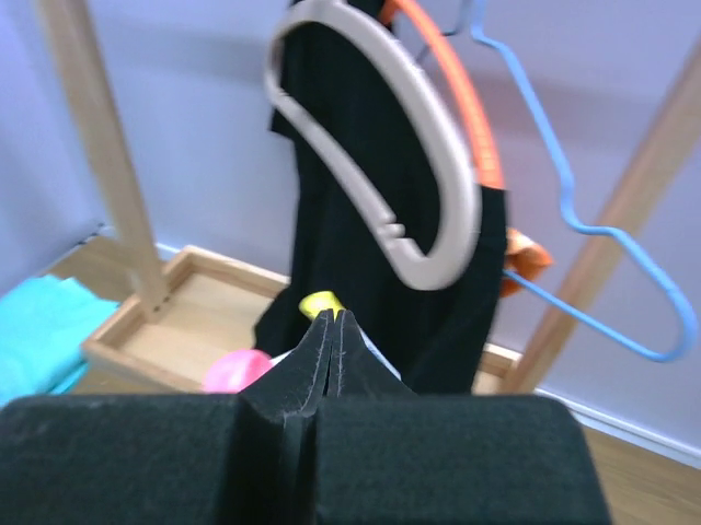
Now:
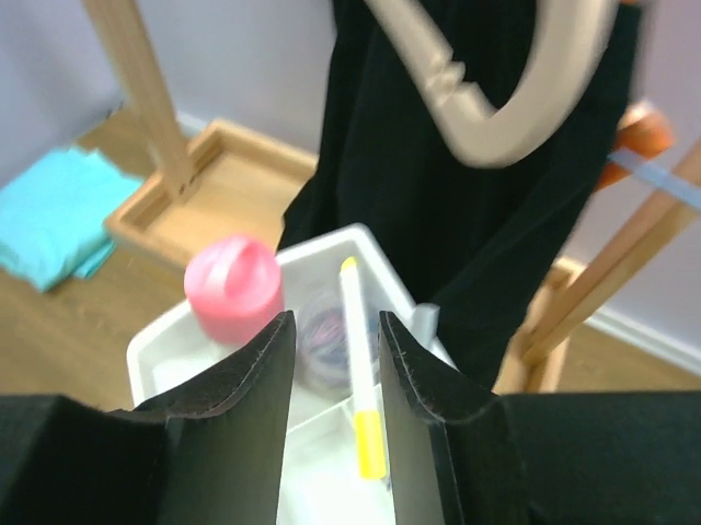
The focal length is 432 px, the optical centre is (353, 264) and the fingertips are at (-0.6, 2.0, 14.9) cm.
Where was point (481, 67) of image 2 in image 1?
[412, 221]
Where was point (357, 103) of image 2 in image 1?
[324, 237]
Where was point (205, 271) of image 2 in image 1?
[223, 378]
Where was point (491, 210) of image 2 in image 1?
[431, 316]
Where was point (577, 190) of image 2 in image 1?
[487, 299]
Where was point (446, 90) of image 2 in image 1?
[391, 237]
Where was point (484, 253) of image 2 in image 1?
[432, 347]
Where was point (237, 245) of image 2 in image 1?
[246, 356]
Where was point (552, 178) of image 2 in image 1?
[468, 293]
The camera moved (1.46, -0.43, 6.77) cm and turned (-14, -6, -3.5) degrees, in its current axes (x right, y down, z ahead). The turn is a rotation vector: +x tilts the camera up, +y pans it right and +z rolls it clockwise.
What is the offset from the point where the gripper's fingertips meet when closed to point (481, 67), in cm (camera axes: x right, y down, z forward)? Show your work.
In image 1: (412, 221)
Lens distortion: small
Corrected for the turn = (412, 221) rotated by (14, 6, 3.5) degrees = (470, 113)
Disparity in y = 113 − 67 = 46 px
Pixels from centre = 113 − 264 = -151 px
Depth = (focal length × move down − pixels from centre × move ahead) / disparity = (432 × (-0.43) − (-151) × 6.77) / 46 = (-185.76 − (-1022.27)) / 46 = 836.51 / 46 = 18.2 cm
Right of the camera ≈ 5.4 cm
Down from the camera ≈ -8.4 cm
From the fingertips = (right, down, depth) − fingertips = (5.4, -8.4, 18.2) − (-0.6, 2.0, 14.9) = (6.0, -10.4, 3.3) cm
Between the fingers? no
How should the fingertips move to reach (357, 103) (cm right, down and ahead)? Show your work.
In image 1: (324, 237)
Lens distortion: small
Corrected for the turn = (324, 237) rotated by (14, 6, 3.5) degrees = (374, 127)
Disparity in y = 127 − 103 = 24 px
Pixels from centre = 127 − 264 = -137 px
Depth = (focal length × move down − pixels from centre × move ahead) / disparity = (432 × (-0.43) − (-137) × 6.77) / 24 = (-185.76 − (-927.49)) / 24 = 741.73 / 24 = 30.9 cm
Right of the camera = (x − centre x) × depth / focal length = (357 − 353) × 30.9 / 432 = 0.3 cm
Down from the camera = (y − centre y) × depth / focal length = (103 − 264) × 30.9 / 432 = -11.5 cm
From the fingertips = (right, down, depth) − fingertips = (0.3, -11.5, 30.9) − (-0.6, 2.0, 14.9) = (0.9, -13.5, 16.0) cm
Between the fingers? no
